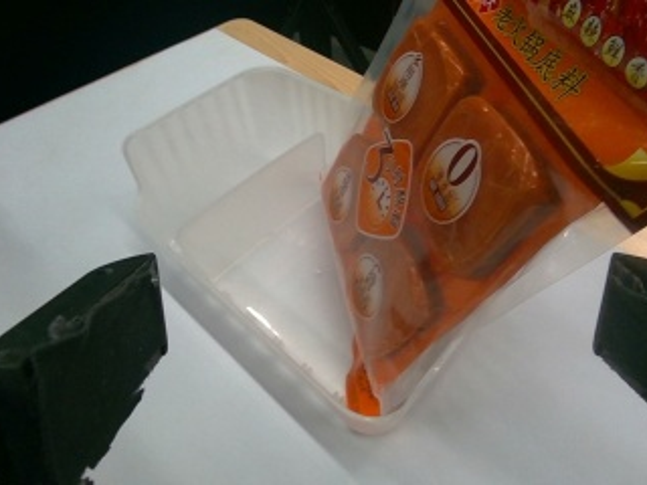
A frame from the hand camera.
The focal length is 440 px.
**Question:** Compute the depth of pixel x=550, y=45 in camera coordinates. In cm, please. No need to be exact. Leave out the unit.
**Answer:** 15

**Question:** Depth reading at pixel x=176, y=166, in cm? No need to be exact. Leave out the unit.
**Answer:** 32

**Question:** How far off is pixel x=534, y=197 from whoever took this picture, in cm? No need to be exact. Leave out the unit.
**Answer:** 15

**Question:** From the camera's point of view, which is nearer: pixel x=302, y=342 or pixel x=259, y=126?
**Answer:** pixel x=302, y=342

**Question:** What's the as-the-crow-flies distance from pixel x=550, y=45 to pixel x=304, y=166, in cm? No need to be exact. Leave out the unit.
**Answer:** 20

**Question:** From the camera, how far is pixel x=407, y=405, in cm? No need to be exact. Leave out the unit.
**Answer:** 22

